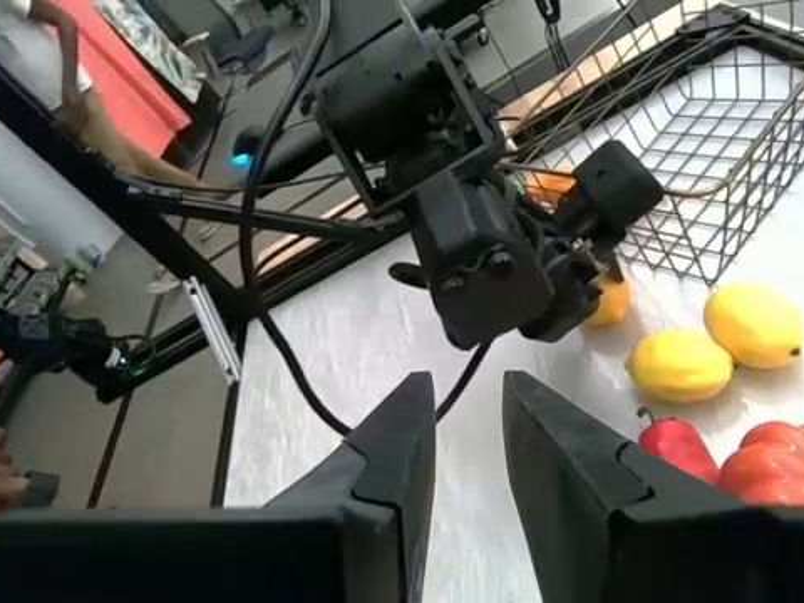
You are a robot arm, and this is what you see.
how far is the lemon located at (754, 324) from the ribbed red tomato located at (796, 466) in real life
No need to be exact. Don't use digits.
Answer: Four inches
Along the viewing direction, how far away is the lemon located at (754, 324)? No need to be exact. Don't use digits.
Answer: Fourteen inches
